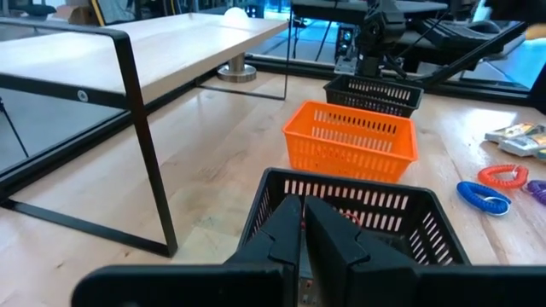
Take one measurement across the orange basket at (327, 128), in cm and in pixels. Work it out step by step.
True size ≈ 14.9 cm
Opposite edges: (283, 131), (417, 152)
Apparent size = √((417 − 283)² + (152 − 131)²) = 136 px
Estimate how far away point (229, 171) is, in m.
0.35
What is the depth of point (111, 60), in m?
0.22
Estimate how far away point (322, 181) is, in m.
0.26
